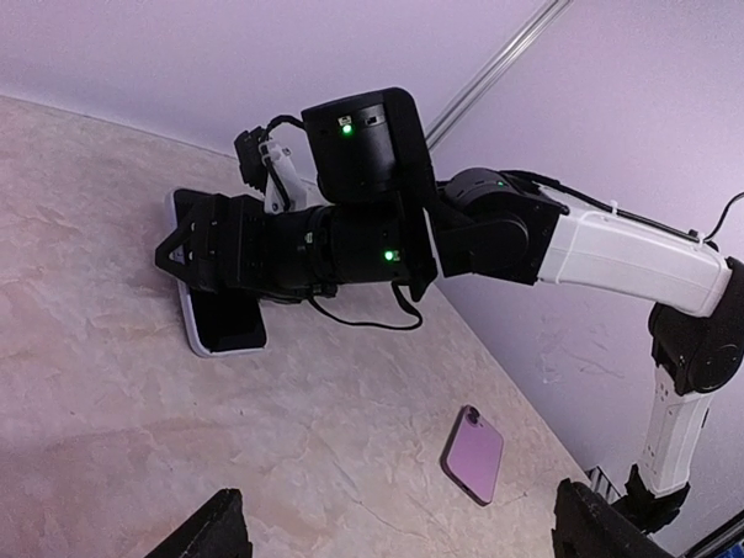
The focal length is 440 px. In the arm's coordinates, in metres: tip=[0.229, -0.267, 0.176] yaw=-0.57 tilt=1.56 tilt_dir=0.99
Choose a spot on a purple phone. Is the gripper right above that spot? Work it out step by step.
Purple phone: at (472, 455)
Where the gripper would land: below the picture
Offset right in the picture ≈ 0.243 m
Offset up in the picture ≈ 0.270 m
Picture right, in the arm's axes = (cos(yaw), sin(yaw)) = (cos(-0.57), sin(-0.57)) = (0.842, -0.540)
Picture up, in the arm's axes = (-sin(yaw), cos(yaw)) = (0.540, 0.842)
Move = offset right × picture right + offset up × picture up = 0.243 × (0.842, -0.540) + 0.270 × (0.540, 0.842) = (0.350, 0.096) m
New position = tip + move = (0.229, -0.267) + (0.350, 0.096) = (0.579, -0.171) m
Distance to move = √(0.350² + 0.096²) = 0.363 m
Lined up (within 0.02 m)? 0.363 ≥ 0.02, so no
